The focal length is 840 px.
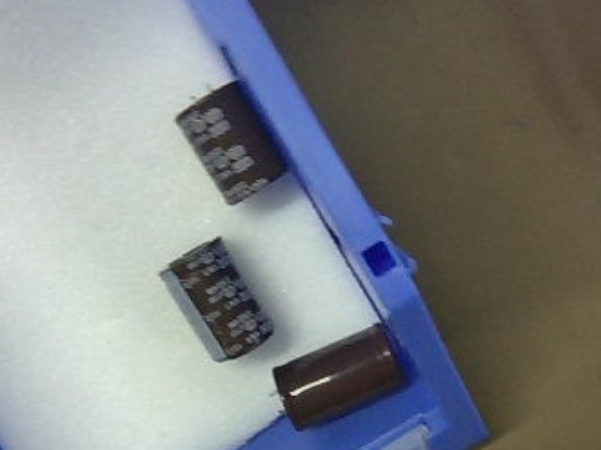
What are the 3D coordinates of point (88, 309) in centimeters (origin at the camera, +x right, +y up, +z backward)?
(-9.2, -3.7, -36.6)

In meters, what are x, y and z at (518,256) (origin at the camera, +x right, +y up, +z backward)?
(0.103, -0.015, -0.395)

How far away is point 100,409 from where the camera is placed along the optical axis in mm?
370

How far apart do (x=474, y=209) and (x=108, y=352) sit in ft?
0.587

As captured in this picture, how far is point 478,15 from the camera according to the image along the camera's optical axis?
0.384 metres

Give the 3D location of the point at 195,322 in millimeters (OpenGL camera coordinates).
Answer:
(-43, -39, -340)

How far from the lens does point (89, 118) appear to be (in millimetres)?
359

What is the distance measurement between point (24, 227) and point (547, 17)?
0.817 feet

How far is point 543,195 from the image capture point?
0.392m

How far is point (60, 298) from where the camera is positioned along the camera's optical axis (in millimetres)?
365

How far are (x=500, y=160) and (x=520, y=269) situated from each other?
0.053 metres

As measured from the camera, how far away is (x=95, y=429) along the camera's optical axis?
371mm

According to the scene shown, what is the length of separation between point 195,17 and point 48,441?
0.637 feet

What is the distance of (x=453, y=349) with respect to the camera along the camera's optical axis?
398 millimetres

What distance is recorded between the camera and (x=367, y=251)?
10.12 inches

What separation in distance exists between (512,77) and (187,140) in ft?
0.508

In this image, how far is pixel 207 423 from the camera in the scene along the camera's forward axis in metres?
0.371

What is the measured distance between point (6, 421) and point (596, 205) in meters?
0.287
